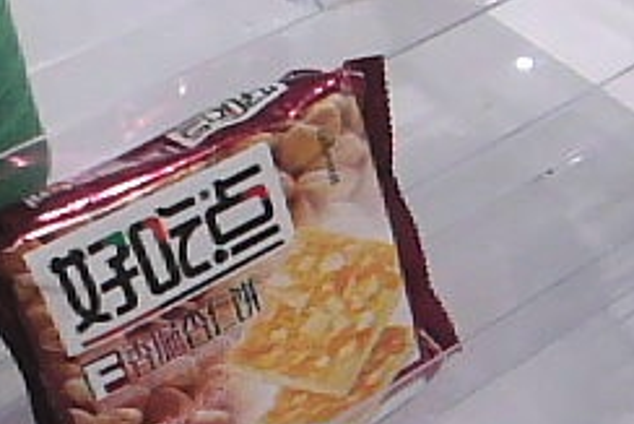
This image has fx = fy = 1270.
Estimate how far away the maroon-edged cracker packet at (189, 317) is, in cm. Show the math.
Real span ≈ 13.3 cm
Edge pixels: (30, 396), (405, 210)
Span in the image = √((405 − 30)² + (396 − 210)²) = 419 px
Distance from the camera = focal length × real span / span in the image = 1270 × 13.3 / 419 = 40.3 cm
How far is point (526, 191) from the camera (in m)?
0.54
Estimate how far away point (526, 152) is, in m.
0.56
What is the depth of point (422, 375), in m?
0.45
